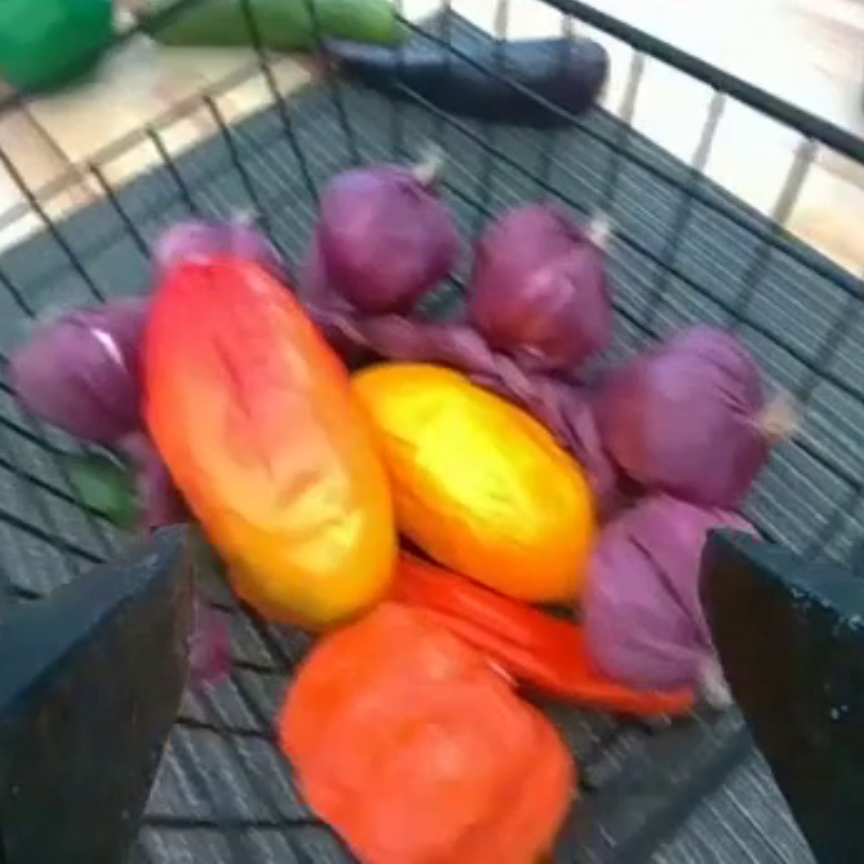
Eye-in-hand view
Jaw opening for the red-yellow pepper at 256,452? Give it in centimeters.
5.8cm
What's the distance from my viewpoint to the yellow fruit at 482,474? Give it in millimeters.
236mm
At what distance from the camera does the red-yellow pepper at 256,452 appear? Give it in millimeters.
216mm
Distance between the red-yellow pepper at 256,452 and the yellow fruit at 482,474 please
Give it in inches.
2.6in
